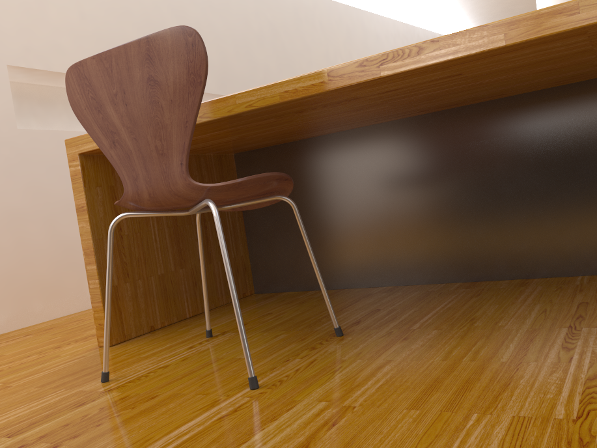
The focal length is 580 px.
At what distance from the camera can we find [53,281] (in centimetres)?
243

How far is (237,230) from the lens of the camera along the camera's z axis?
2.23m

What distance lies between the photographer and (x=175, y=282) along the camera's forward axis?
6.29 feet

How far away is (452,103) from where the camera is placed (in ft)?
5.56

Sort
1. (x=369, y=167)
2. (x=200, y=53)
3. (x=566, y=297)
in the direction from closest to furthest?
(x=200, y=53) → (x=566, y=297) → (x=369, y=167)

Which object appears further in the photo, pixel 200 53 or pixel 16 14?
pixel 16 14

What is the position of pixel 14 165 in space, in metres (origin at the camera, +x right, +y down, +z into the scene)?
(-1.14, -0.23, 2.34)

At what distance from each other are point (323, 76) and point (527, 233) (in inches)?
35.0

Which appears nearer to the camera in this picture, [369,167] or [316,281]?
[369,167]

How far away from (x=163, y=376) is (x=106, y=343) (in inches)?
5.8

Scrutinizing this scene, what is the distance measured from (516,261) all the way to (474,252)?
0.43 ft

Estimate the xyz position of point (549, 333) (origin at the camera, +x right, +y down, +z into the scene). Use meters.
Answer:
(0.51, 0.22, 1.15)

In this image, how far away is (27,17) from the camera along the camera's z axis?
2.46 meters

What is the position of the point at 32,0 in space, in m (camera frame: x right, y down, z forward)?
(-1.13, -0.95, 2.49)

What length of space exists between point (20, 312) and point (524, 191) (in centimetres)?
192

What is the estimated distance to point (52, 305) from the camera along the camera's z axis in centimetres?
242

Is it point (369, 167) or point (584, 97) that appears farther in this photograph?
point (369, 167)

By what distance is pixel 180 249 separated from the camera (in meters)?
1.95

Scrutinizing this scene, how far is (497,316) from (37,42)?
2.19 m

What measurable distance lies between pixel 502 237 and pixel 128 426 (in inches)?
49.4

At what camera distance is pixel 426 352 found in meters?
1.14

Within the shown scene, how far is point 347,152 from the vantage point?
201 cm

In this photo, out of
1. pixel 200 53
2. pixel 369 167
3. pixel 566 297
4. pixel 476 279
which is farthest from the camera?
pixel 369 167
